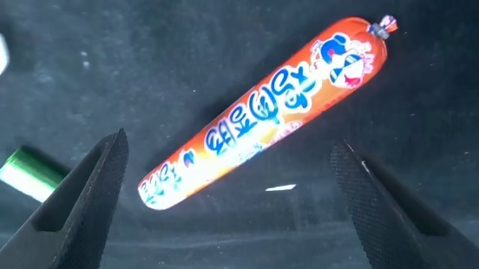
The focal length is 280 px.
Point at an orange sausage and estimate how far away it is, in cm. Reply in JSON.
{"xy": [338, 61], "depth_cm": 10.5}
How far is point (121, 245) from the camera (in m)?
0.303
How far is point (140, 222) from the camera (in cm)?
26.1
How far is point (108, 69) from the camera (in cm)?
14.7
